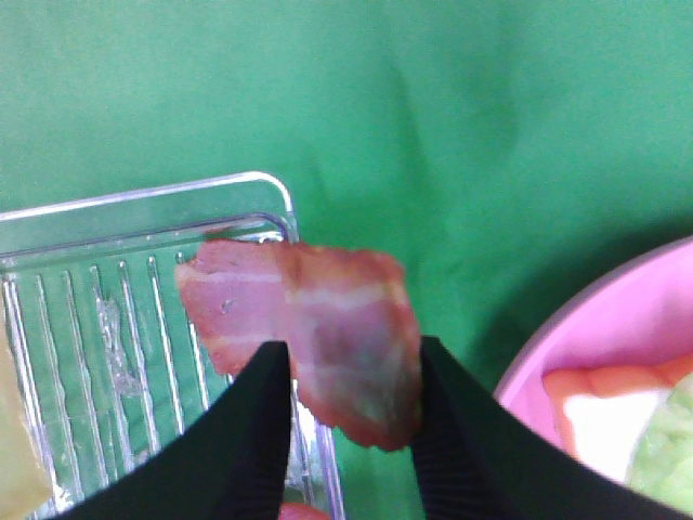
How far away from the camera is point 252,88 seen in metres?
0.195

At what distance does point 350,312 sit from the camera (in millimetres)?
111

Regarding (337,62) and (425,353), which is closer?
(425,353)

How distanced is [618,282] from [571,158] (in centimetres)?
5.2

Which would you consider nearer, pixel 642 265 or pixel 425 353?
pixel 425 353

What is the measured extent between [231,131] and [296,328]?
10.2 cm

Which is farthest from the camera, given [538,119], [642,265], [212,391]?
[538,119]

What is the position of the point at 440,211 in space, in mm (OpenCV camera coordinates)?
(35, -9, 195)

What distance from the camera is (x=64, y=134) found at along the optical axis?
0.199m

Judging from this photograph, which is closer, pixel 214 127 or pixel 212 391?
pixel 212 391

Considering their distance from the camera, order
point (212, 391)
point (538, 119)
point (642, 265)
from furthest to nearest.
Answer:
point (538, 119) > point (642, 265) > point (212, 391)

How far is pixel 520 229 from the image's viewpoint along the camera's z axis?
0.194 metres

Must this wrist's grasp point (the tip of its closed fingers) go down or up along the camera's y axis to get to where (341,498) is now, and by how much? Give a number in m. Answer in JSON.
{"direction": "down", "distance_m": 0.067}

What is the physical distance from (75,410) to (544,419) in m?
0.174

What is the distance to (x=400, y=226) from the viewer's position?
19.6 cm

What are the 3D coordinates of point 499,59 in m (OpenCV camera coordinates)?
(0.055, -0.063, 0.191)

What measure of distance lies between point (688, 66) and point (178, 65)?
18.1 cm

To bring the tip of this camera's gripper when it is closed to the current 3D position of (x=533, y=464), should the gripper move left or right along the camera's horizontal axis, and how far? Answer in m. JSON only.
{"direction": "right", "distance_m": 0.025}

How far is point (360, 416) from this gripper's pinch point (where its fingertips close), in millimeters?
14

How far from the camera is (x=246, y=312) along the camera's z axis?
0.133 m

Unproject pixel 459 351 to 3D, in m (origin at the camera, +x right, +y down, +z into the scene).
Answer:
(0.043, 0.043, 0.197)

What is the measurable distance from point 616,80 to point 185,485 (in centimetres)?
19.0

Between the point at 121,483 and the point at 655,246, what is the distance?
0.619 ft

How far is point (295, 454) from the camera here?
203mm

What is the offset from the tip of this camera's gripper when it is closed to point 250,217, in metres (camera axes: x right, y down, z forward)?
(-0.034, -0.039, 0.077)

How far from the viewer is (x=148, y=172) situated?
199mm

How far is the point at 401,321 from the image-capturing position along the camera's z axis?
0.351ft
